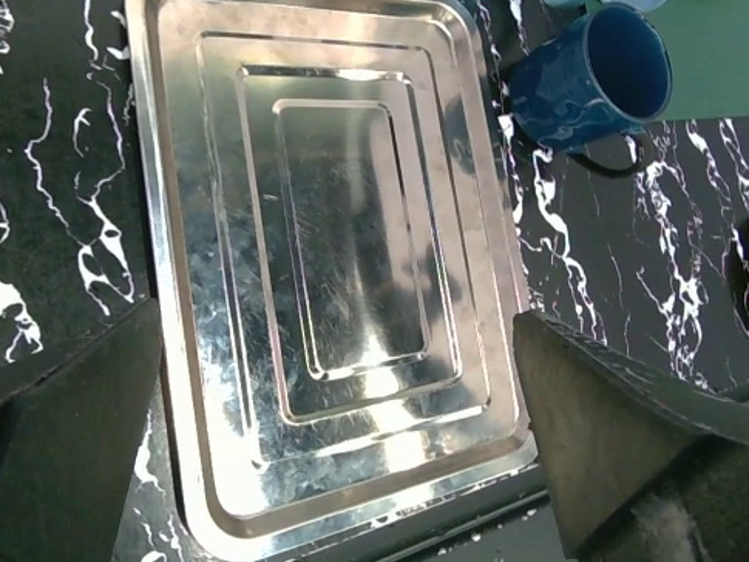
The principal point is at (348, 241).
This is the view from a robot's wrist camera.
Operator: In the camera frame (x forward, y left, z up), what are the coordinates of the dark blue mug if the origin is placed at the point where the gripper's fingertips meet? Use metres.
Robot: (0.262, -0.166, 0.116)
